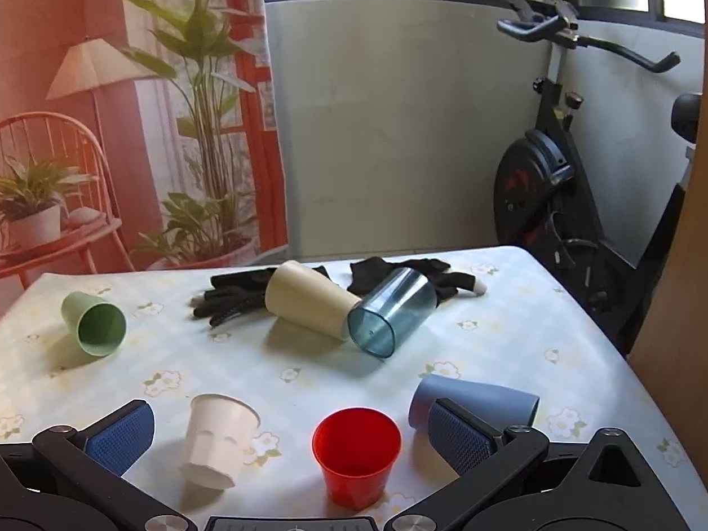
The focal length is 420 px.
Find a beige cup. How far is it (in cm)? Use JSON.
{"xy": [302, 295], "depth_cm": 48.5}
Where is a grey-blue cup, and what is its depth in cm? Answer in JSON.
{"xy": [396, 308], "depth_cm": 43.9}
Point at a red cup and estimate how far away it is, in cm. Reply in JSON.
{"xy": [355, 445], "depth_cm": 31.8}
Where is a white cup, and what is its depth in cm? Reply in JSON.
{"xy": [221, 430], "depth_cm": 33.0}
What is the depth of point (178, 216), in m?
1.11
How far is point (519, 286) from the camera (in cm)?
54.3
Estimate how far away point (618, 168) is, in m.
0.96
